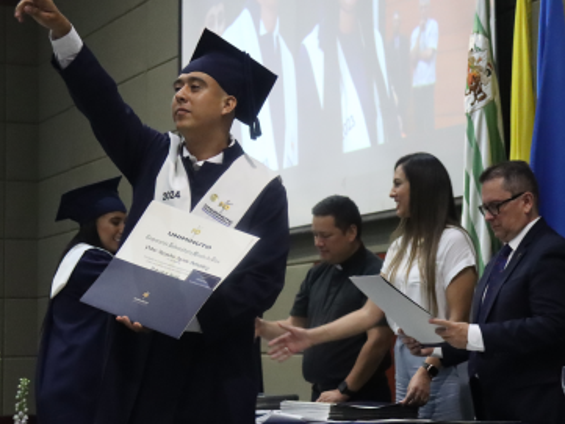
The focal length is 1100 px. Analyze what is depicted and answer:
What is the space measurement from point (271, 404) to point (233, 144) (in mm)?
1273

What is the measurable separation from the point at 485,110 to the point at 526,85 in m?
0.19

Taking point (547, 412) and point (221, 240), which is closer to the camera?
point (221, 240)

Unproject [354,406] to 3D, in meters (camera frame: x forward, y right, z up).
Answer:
(2.90, 0.19, -0.51)

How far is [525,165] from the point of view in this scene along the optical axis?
10.1ft

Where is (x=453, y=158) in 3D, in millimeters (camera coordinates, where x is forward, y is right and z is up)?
(4457, 695, 217)

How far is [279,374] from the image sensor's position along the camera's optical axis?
616 cm

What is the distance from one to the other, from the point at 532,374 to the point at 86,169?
20.0 ft

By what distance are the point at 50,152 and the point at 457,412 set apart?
6.63m

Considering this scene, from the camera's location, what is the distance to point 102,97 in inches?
91.0

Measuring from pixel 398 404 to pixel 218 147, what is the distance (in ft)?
3.34

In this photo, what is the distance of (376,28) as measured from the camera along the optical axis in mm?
5025

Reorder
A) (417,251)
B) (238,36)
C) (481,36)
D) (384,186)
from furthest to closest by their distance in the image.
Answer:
(238,36) → (384,186) → (481,36) → (417,251)

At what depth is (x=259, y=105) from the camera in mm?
2498

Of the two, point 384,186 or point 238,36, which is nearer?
point 384,186

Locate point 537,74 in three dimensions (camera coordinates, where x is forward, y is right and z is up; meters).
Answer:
(3.74, 0.87, 0.47)

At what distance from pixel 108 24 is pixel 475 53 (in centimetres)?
473

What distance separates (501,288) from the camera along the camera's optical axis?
2.92 m

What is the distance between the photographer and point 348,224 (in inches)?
149

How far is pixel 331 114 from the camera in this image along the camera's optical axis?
539 cm

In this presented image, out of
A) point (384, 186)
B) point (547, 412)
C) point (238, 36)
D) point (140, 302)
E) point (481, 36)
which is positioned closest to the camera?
point (140, 302)

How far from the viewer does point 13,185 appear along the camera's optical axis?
946 cm

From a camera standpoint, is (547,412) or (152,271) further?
(547,412)
